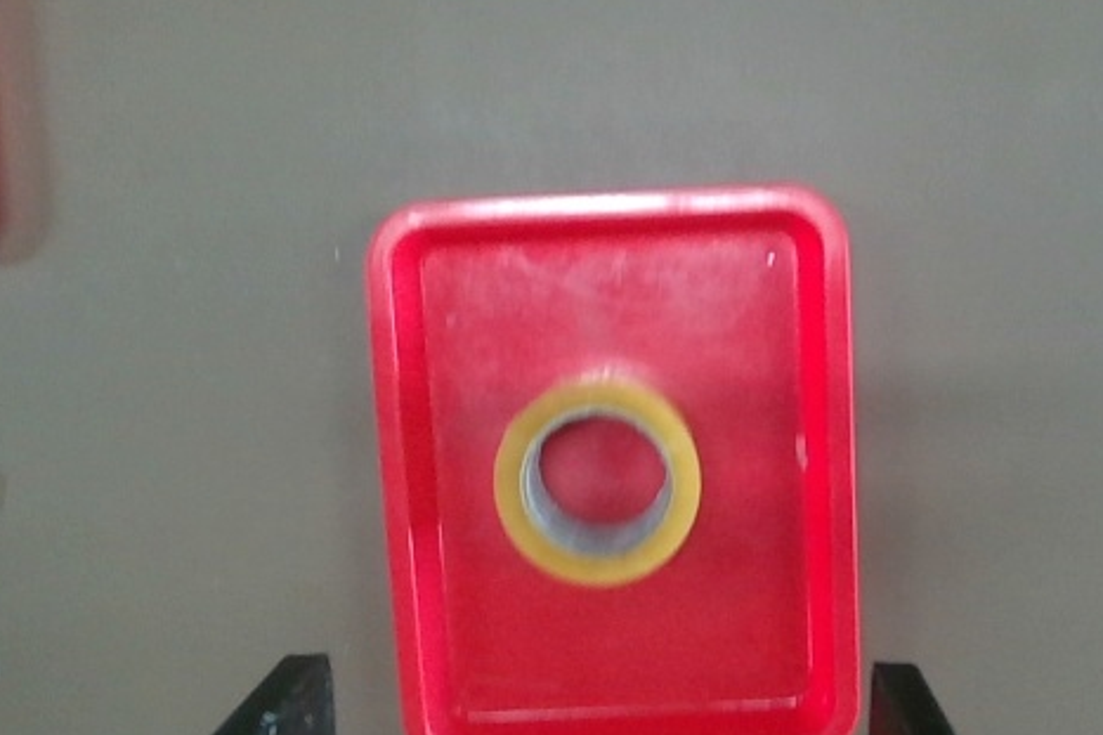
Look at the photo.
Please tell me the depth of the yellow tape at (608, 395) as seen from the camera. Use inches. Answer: It's 19.3 inches away.
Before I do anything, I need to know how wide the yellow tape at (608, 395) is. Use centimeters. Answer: Probably around 11.1 centimeters.
